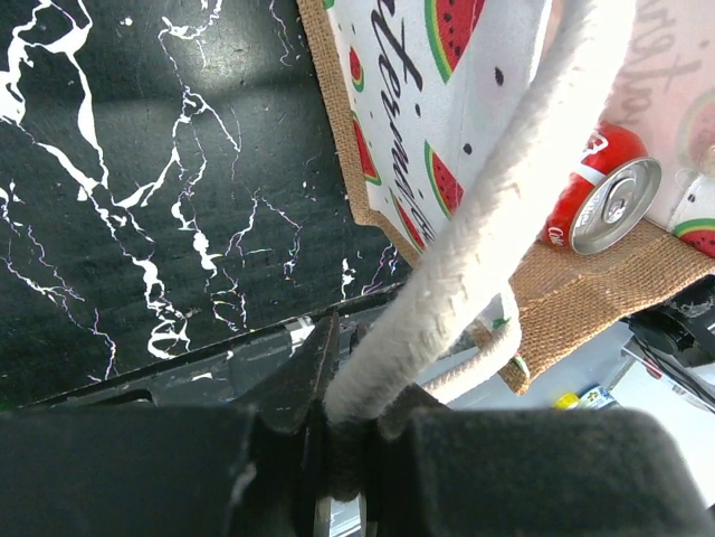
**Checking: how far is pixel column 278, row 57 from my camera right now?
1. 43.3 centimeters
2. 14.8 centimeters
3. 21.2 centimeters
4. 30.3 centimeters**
3

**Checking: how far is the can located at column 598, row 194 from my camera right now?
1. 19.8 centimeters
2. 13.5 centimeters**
1

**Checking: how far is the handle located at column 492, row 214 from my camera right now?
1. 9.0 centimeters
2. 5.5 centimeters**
2

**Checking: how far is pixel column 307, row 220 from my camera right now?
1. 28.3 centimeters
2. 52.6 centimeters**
1

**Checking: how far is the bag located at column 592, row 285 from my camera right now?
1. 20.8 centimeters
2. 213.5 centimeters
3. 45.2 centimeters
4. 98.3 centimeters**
1

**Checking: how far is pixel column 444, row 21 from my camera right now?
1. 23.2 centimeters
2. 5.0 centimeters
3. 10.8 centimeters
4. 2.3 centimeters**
3

